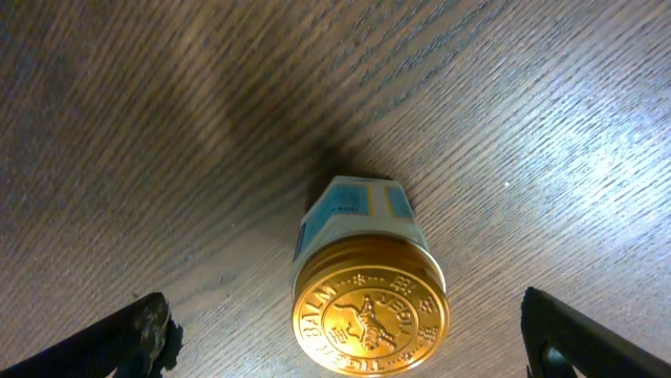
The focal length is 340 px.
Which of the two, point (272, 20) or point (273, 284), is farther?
point (273, 284)

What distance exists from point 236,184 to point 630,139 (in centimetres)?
13.7

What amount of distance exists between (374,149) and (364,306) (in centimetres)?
5.6

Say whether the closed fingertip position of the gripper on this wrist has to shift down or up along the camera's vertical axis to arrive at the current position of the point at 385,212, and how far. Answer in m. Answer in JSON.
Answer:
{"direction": "up", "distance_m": 0.028}

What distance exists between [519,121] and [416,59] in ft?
0.13

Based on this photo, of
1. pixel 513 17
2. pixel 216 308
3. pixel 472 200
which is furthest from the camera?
pixel 216 308

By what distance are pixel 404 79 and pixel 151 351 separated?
105 millimetres

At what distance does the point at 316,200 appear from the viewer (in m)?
0.13

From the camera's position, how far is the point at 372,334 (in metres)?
0.08

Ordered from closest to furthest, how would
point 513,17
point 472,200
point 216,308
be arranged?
point 513,17 < point 472,200 < point 216,308

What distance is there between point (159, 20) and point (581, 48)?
128 millimetres

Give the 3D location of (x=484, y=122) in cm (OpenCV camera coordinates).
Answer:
(5.1, -2.2, 11.3)

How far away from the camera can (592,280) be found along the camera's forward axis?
0.453 ft

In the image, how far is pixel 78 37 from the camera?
105 millimetres

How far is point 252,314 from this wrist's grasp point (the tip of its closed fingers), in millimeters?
69

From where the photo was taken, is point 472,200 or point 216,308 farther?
point 216,308

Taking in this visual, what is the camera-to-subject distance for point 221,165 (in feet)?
0.40

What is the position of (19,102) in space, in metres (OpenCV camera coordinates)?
(-0.105, -0.029, 0.114)

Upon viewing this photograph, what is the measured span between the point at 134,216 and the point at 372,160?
3.68 inches

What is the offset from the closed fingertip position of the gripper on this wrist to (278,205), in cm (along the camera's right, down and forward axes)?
(-2.0, -2.8, 3.2)

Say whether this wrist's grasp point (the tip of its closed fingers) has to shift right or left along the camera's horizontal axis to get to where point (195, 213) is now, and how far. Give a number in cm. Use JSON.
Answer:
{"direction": "left", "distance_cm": 5.2}

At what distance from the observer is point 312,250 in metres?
0.09

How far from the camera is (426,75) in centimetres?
10.7

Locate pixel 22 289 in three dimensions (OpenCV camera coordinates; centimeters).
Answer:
(-13.5, 4.4, 14.7)

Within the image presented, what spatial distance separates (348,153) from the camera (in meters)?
0.12

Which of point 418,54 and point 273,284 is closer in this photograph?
point 418,54

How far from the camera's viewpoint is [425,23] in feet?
0.33
